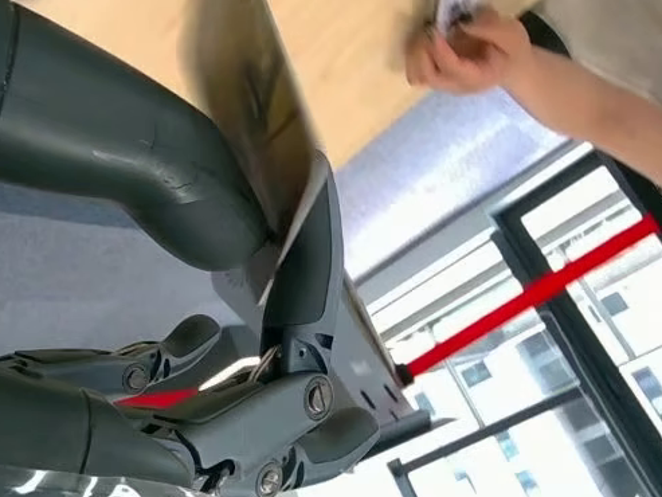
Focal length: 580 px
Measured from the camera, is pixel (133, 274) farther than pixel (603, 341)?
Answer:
No
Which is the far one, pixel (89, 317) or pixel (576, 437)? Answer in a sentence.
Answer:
The more distant is pixel (576, 437).
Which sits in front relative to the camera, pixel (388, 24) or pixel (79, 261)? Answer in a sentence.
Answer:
It looks like pixel (388, 24) is nearer.
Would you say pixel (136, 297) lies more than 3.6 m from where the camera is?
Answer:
No
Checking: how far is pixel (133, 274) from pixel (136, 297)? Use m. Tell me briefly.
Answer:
About 0.22 m apart.
